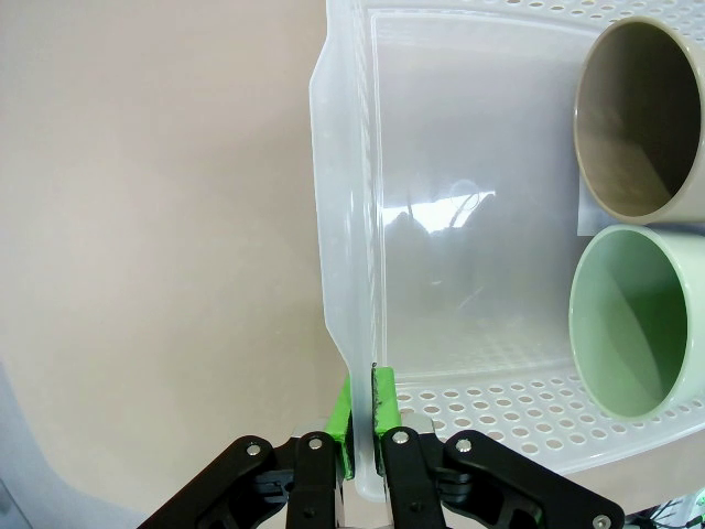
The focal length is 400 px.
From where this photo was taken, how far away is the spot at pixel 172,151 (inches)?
8.2 inches
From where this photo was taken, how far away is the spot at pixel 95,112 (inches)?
8.0 inches
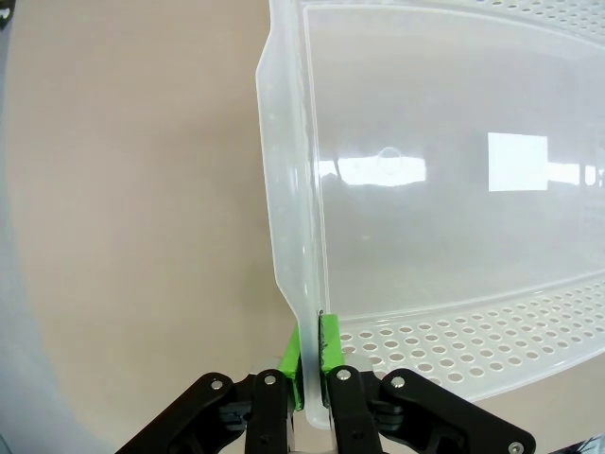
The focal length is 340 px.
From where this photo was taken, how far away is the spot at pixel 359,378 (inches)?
3.9 inches
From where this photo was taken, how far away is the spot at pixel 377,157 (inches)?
7.9 inches
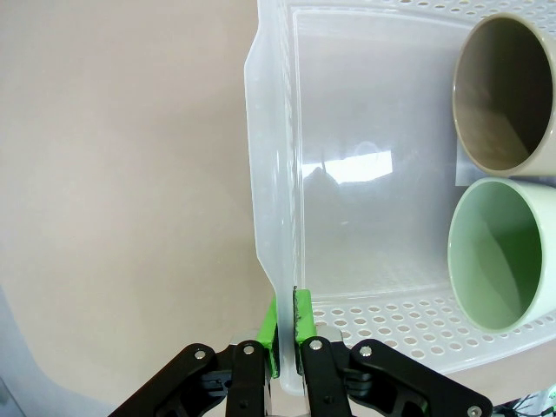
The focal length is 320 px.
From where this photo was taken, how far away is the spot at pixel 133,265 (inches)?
9.2 inches
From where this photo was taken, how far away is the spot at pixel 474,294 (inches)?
6.5 inches
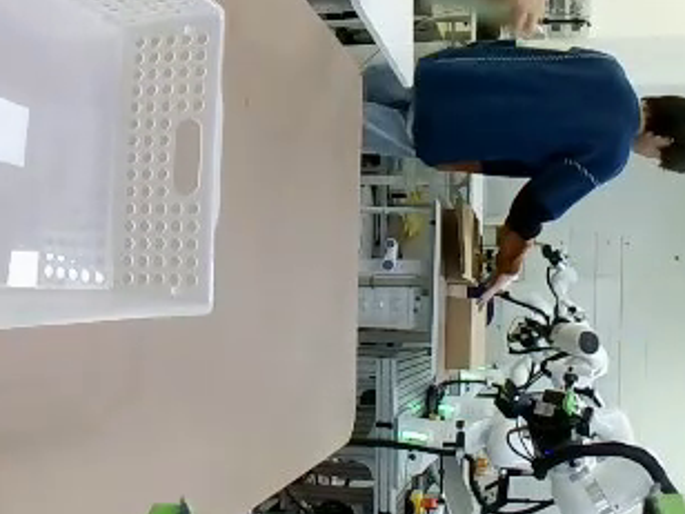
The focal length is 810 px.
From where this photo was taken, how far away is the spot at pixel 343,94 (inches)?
56.0 inches
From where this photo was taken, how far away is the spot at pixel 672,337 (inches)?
199.4 inches
